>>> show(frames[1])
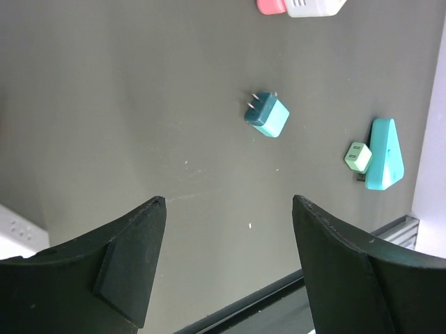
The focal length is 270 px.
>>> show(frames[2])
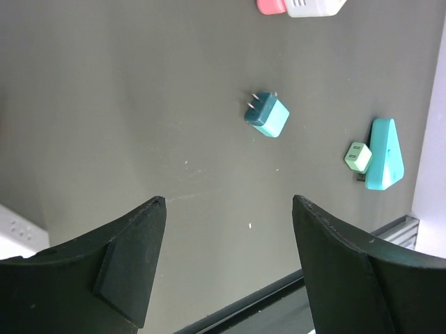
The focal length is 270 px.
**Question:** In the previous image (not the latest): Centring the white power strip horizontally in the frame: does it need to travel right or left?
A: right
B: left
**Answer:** A

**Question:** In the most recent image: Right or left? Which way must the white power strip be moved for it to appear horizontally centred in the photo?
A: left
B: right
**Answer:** B

